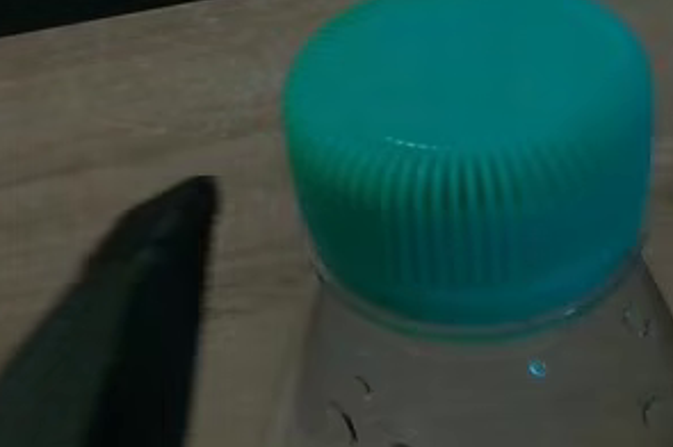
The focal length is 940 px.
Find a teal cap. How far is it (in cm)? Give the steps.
Position in the image: (468, 122)
Endpoints: (290, 153), (649, 153)
Size in the image = 649 - 290 = 359 px
Physical size ≈ 2.8 cm
Distance from the camera = focal length × physical size / size in the image = 940 × 2.8 / 359 = 7.3 cm
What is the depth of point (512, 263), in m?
0.070
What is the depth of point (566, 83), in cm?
7.3
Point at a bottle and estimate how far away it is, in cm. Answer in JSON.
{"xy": [455, 220], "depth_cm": 6.8}
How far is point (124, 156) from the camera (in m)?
0.469
